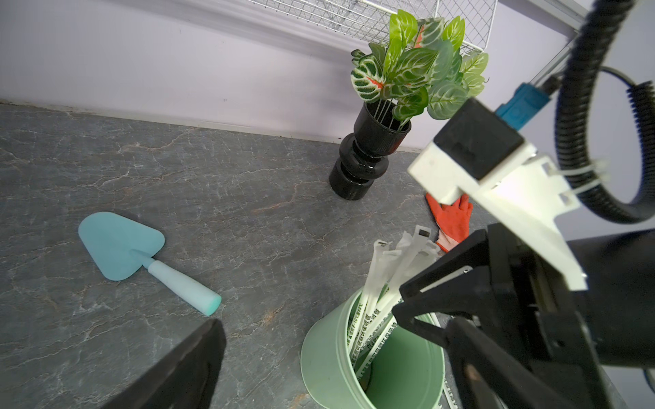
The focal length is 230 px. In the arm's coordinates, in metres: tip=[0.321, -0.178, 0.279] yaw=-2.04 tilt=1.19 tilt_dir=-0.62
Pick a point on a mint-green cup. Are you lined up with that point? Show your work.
Mint-green cup: at (406, 384)
Going straight down, the gripper lands at: (256, 380)
Offset right in the image ≈ 0.139 m
Offset up in the image ≈ -0.007 m
Image right, in the arm's axes = (cos(yaw), sin(yaw)) = (cos(-2.04), sin(-2.04)) = (-0.452, -0.892)
Image up, in the arm's axes = (-sin(yaw), cos(yaw)) = (0.892, -0.452)
Move = offset right * image right + offset up * image up = 0.139 * (-0.452, -0.892) + (-0.007) * (0.892, -0.452) = (-0.069, -0.121) m
Goal = tip + move = (0.321, -0.178) + (-0.069, -0.121) = (0.252, -0.299) m
Distance to move = sqrt((-0.069)^2 + (-0.121)^2) = 0.139 m
Lined up (within 0.02 m)? 0.139 >= 0.02, so no
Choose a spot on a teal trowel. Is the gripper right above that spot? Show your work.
Teal trowel: at (121, 243)
Going straight down, the gripper lands at: (256, 380)
Offset right in the image ≈ -0.205 m
Offset up in the image ≈ 0.136 m
Image right, in the arm's axes = (cos(yaw), sin(yaw)) = (cos(-2.04), sin(-2.04)) = (-0.452, -0.892)
Image up, in the arm's axes = (-sin(yaw), cos(yaw)) = (0.892, -0.452)
Move = offset right * image right + offset up * image up = -0.205 * (-0.452, -0.892) + 0.136 * (0.892, -0.452) = (0.214, 0.121) m
Goal = tip + move = (0.321, -0.178) + (0.214, 0.121) = (0.535, -0.057) m
Distance to move = sqrt(0.214^2 + 0.121^2) = 0.246 m
Lined up (within 0.02 m)? 0.246 >= 0.02, so no
